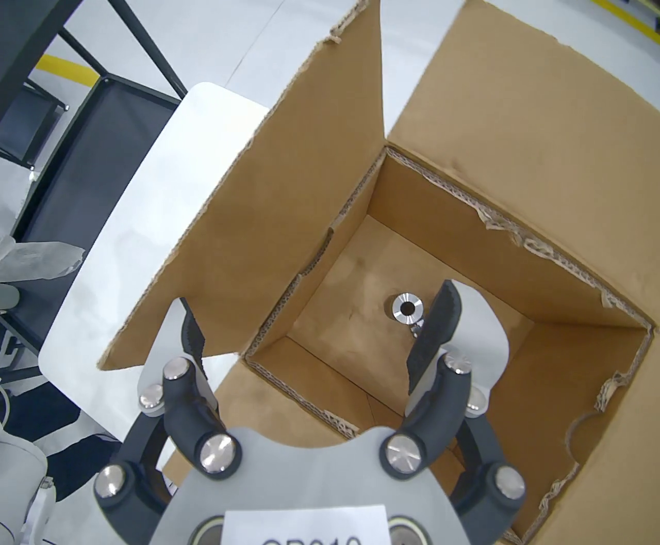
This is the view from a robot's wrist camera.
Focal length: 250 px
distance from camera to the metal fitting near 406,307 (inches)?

~12.7 inches.

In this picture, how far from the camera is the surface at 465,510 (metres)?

~0.064 metres.

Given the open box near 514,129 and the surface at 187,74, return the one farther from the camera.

The surface at 187,74.

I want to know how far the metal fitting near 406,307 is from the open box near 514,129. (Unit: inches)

~8.5 inches.

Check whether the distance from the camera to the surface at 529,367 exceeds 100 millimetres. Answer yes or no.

Yes.

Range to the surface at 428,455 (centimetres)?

~6.1 centimetres.

